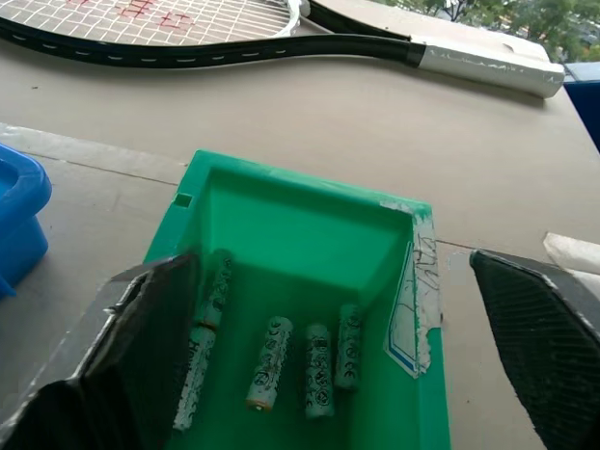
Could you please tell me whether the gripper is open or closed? It is open.
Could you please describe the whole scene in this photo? A green plastic bin holding several cylindrical batteries sits on a light-coloured surface, with dark gripper fingers on either side of the view. A racket with a black and white frame lies behind it, and part of a blue container shows at the left edge. Some greenery is visible in the top right corner.
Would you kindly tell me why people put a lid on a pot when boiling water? A lid keeps heat in, so the water boils faster.
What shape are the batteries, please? Cylindrical
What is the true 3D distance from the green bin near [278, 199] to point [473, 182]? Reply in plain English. 8.0 in or so.
